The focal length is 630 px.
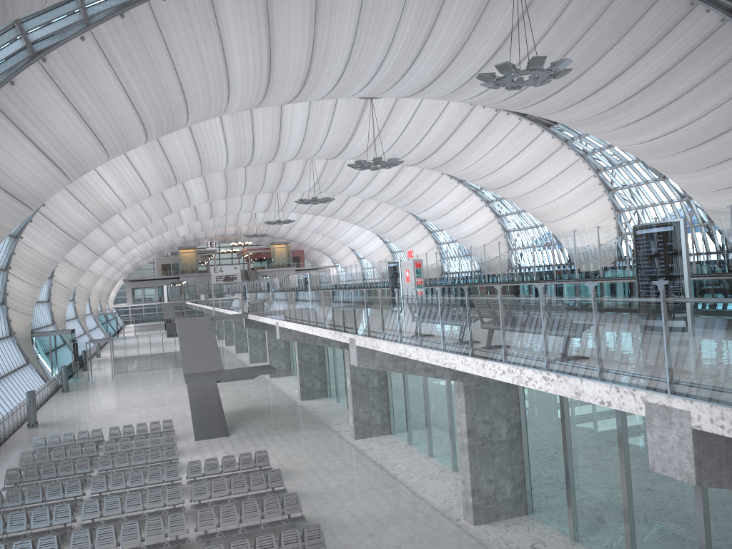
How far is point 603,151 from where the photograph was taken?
5047 cm

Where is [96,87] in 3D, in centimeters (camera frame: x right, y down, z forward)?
(-1079, -748, 2535)

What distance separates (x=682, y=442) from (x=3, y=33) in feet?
74.8

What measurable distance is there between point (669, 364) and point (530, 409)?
1065 centimetres

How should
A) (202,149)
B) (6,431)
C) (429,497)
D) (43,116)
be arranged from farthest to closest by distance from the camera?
(202,149) > (6,431) > (43,116) > (429,497)

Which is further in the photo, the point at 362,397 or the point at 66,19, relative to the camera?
the point at 362,397

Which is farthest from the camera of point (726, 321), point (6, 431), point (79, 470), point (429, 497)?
point (6, 431)

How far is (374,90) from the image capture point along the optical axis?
35710 mm

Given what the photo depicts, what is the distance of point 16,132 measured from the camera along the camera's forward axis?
2473 centimetres

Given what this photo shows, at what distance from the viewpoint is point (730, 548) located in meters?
10.5

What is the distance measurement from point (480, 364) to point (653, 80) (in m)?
32.0

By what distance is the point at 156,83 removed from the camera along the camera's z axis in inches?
1057

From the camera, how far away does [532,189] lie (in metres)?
56.3

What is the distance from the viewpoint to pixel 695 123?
37660 mm

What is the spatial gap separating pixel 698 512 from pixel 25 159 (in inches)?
1034

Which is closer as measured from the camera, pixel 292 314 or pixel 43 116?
pixel 292 314

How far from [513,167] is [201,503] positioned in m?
43.4

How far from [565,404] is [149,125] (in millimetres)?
23052

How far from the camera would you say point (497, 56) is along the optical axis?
108 feet

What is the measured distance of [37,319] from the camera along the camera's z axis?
175 ft

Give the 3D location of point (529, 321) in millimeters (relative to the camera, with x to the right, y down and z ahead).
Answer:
(2044, 586, 7931)

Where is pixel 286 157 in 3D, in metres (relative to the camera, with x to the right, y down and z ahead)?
(-6.50, -9.53, 51.70)

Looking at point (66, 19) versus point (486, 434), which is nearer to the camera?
point (486, 434)
